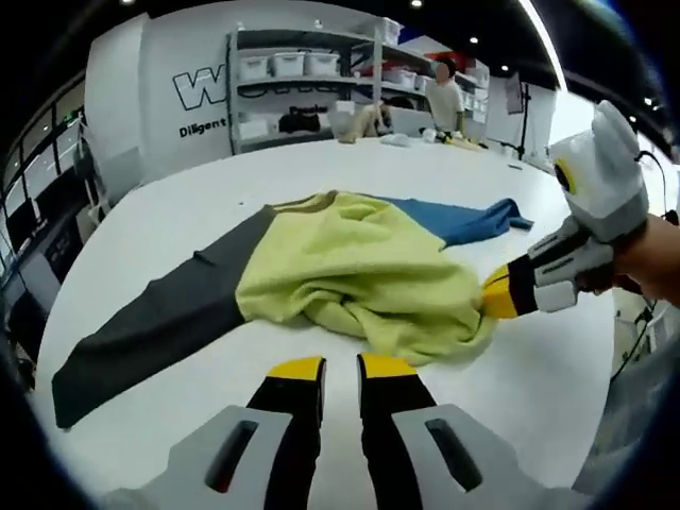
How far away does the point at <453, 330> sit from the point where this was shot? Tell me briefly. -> The point at <453, 330> appears at a camera distance of 14.6 centimetres.
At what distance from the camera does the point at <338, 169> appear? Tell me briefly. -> The depth of the point at <338, 169> is 54.2 centimetres.
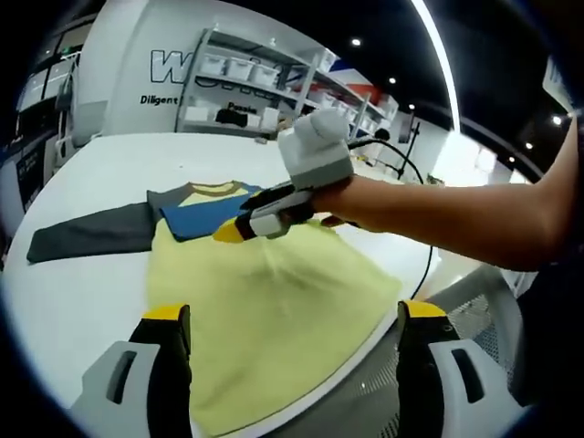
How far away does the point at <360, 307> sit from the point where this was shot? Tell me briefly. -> The point at <360, 307> appears at a camera distance of 24.8 centimetres.
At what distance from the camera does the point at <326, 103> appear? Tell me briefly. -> The depth of the point at <326, 103> is 271.3 centimetres.
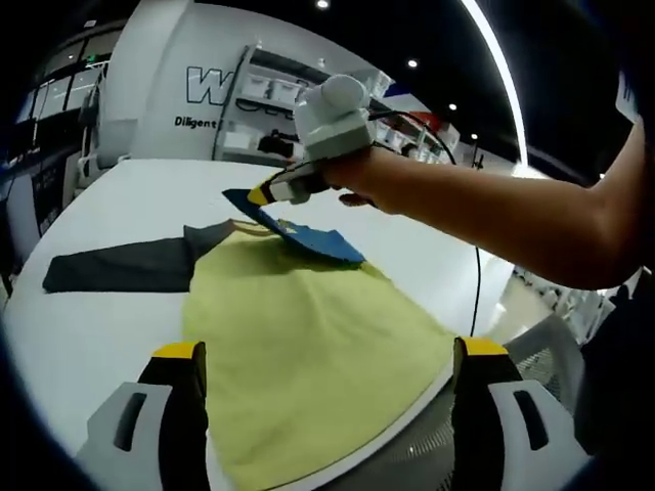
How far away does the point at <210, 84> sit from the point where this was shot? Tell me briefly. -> The point at <210, 84> appears at a camera distance of 166.9 centimetres.
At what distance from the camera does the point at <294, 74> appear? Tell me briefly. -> The depth of the point at <294, 74> is 209.1 centimetres.
